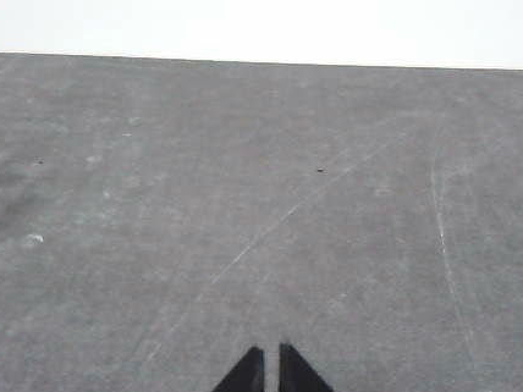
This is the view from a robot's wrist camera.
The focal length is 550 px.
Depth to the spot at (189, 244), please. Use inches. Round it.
14in
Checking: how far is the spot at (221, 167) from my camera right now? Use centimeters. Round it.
45cm
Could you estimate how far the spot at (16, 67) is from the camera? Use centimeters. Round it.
64cm
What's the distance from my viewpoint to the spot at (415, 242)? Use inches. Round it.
15in
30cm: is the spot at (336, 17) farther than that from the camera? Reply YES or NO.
YES
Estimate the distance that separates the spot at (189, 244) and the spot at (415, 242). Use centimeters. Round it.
15cm
